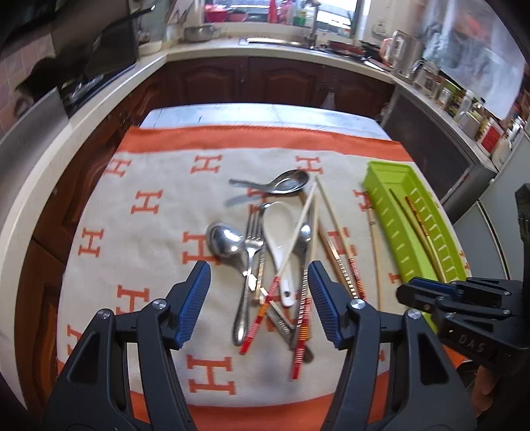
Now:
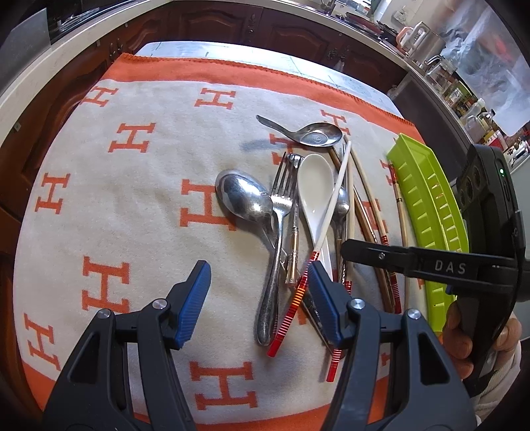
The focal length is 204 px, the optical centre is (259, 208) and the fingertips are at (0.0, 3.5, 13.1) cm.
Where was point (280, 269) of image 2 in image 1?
[249, 290]
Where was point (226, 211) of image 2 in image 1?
[213, 252]
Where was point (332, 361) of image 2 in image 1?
[294, 362]
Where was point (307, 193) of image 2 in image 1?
[272, 233]
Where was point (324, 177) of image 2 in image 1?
[288, 218]
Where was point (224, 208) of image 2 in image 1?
[212, 250]
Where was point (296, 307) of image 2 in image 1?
[262, 317]
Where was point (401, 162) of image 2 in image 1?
[373, 188]
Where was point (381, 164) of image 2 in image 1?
[353, 194]
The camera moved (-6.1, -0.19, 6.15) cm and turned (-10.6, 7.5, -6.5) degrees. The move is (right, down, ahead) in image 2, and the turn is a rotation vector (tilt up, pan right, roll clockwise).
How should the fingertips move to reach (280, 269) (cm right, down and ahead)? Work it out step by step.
Same point in image 1: (249, 290)
Lens distortion: small
With the camera's turn undone = (249, 290) rotated by (10.6, -7.5, 6.5) degrees = (216, 247)
Disparity in x = 216 - 280 = -64 px
Pixels from centre = 216 - 259 = -43 px
Depth = (focal length * move right - pixels from centre * move ahead) / disparity = (204 * (-6.1) - (-43) * 6.15) / (-64) = (-1244.4 - (-264.45)) / (-64) = -979.95 / (-64) = 15.3 cm
Right of the camera ~ 1.6 cm
Down from the camera ~ 4.7 cm
Offset = (right, down, depth) - fingertips = (1.6, 4.7, 15.3) - (0.0, 3.5, 13.1) = (1.6, 1.2, 2.2) cm
Would closing now pinch that exact spot? no
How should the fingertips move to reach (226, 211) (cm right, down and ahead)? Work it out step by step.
Same point in image 1: (213, 252)
Lens distortion: small
With the camera's turn undone = (213, 252) rotated by (10.6, -7.5, 6.5) degrees = (182, 208)
Disparity in x = 182 - 226 = -44 px
Pixels from centre = 182 - 259 = -77 px
Depth = (focal length * move right - pixels from centre * move ahead) / disparity = (204 * (-6.1) - (-77) * 6.15) / (-44) = (-1244.4 - (-473.55)) / (-44) = -770.85 / (-44) = 17.5 cm
Right of the camera = (x - centre x) * depth / focal length = (226 - 259) * 17.5 / 204 = -2.8 cm
Down from the camera = (y - centre y) * depth / focal length = (211 - 208) * 17.5 / 204 = 0.3 cm
Offset = (right, down, depth) - fingertips = (-2.8, 0.3, 17.5) - (0.0, 3.5, 13.1) = (-2.8, -3.2, 4.4) cm
Would closing now pinch that exact spot? no
